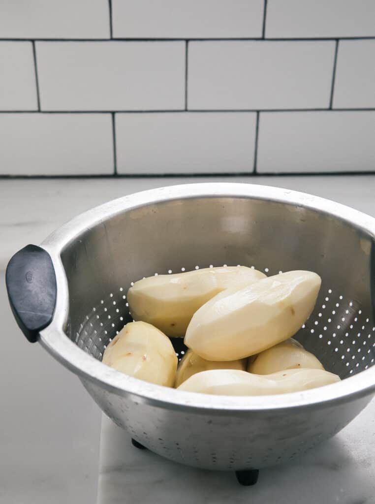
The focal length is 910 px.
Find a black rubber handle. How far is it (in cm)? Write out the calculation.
Pixel: (32, 289)
Endpoints: (29, 245), (34, 341)
Apparent size = √((34 − 29)² + (341 − 245)²) = 96 px
True size ≈ 7.0 cm
Distance = focal length × true size / apparent size = 910 × 7.0 / 96 = 66.4 cm
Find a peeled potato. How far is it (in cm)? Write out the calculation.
Pixel: (257, 382)
Endpoints: (178, 387), (338, 379)
Apparent size = √((338 − 178)² + (387 − 379)²) = 160 px
True size ≈ 11.0 cm
Distance = focal length × true size / apparent size = 910 × 11.0 / 160 = 62.6 cm
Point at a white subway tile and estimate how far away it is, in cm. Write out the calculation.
Pixel: (110, 75)
Endpoints: (38, 75), (184, 75)
Apparent size = 184 − 38 = 146 px
True size ≈ 16.7 cm
Distance = focal length × true size / apparent size = 910 × 16.7 / 146 = 104.1 cm
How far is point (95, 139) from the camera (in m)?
1.078
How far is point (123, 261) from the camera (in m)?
0.782
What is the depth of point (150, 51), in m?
1.035
